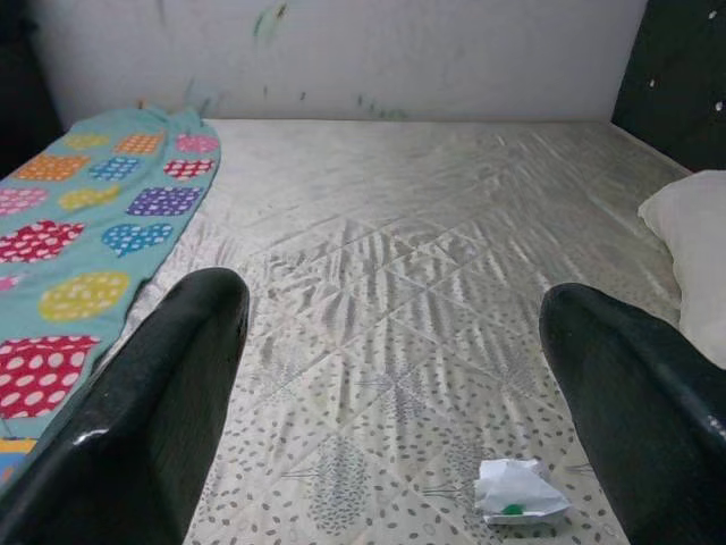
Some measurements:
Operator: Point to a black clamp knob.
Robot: not in this picture
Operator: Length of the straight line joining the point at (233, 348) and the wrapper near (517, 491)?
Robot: approx. 40.9 cm
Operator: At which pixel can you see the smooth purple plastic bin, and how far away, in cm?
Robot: not in frame
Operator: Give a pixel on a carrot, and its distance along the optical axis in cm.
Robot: not found
